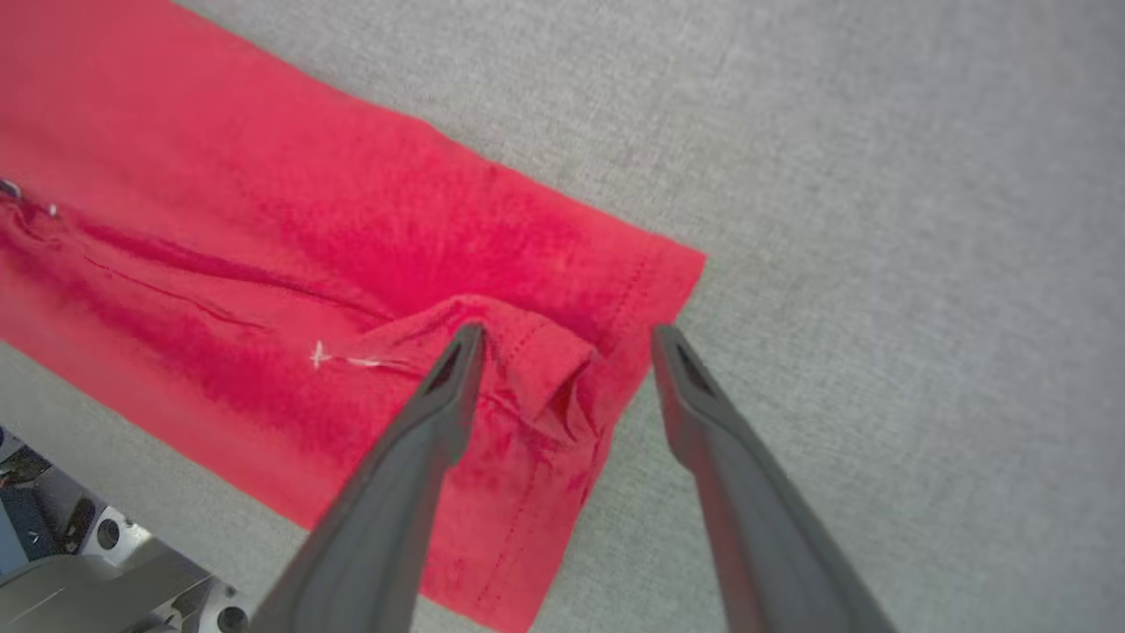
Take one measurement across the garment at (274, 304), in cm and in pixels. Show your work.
Physical span ≈ 14.5 cm
Opposite edges: (200, 462), (369, 105)
Span in the image = sqrt((369 - 200)^2 + (462 - 105)^2) = 395 px
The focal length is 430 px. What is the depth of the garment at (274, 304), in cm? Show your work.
Depth = focal length * physical span / span in the image = 430 * 14.5 / 395 = 15.8 cm
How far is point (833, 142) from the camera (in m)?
0.142
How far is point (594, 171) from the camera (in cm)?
14.4
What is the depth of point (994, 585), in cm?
13.6
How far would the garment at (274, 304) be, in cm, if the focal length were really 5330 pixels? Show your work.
Depth = focal length * physical span / span in the image = 5330 * 14.5 / 395 = 195.7 cm
